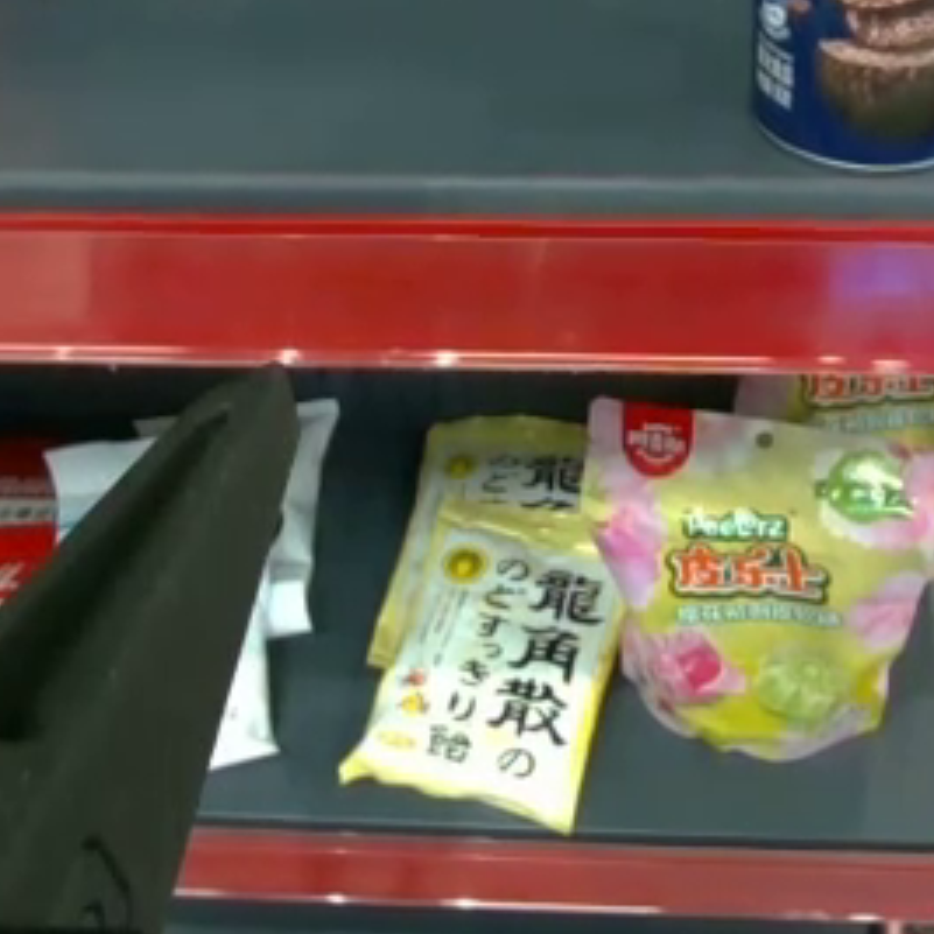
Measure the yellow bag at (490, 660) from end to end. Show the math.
Real span ≈ 17.6 cm
Edges: (456, 796), (529, 511)
Span in pixels = √((529 − 456)² + (796 − 511)²) = 294 px
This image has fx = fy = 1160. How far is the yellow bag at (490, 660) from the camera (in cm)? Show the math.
Depth = focal length × real span / span in pixels = 1160 × 17.6 / 294 = 69.4 cm
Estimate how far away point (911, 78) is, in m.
0.272
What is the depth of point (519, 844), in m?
0.603
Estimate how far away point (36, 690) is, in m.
0.085
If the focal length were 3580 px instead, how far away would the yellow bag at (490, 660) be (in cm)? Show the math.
Depth = focal length × real span / span in pixels = 3580 × 17.6 / 294 = 214.3 cm
